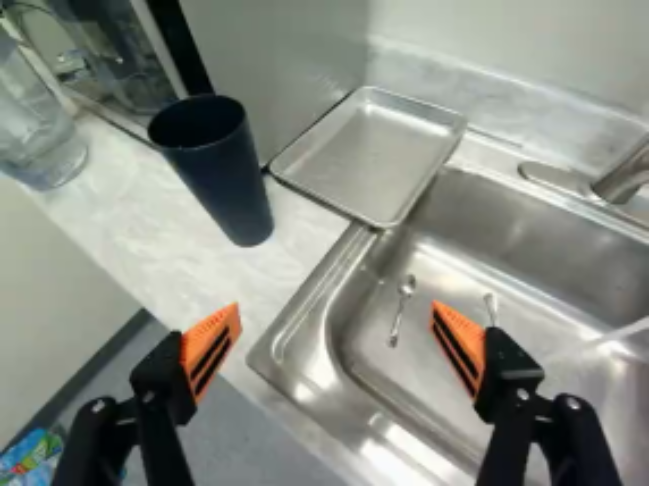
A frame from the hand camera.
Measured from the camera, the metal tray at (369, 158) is 0.433m away.
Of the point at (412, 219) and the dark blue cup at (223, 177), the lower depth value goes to the dark blue cup at (223, 177).
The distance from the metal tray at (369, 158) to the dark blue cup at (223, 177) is 0.282m.
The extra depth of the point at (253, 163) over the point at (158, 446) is 0.169m.
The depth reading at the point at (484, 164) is 0.426m.
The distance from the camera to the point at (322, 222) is 0.366m.
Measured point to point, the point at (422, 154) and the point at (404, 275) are 0.250m apart.
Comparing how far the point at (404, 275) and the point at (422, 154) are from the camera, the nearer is the point at (422, 154).
